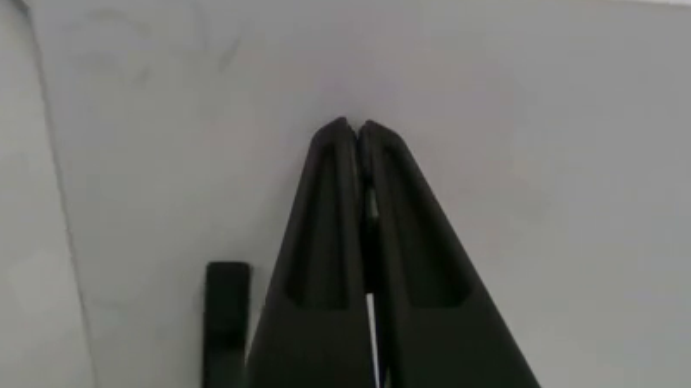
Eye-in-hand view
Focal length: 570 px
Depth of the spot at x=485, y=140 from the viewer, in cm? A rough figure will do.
13 centimetres
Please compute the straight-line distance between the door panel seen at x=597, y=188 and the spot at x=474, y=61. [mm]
52 millimetres
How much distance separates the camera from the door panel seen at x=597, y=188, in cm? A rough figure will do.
14 centimetres
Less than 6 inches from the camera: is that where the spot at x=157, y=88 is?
yes
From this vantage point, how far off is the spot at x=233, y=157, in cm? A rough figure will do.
12 centimetres
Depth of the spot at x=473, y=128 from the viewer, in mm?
124 millimetres
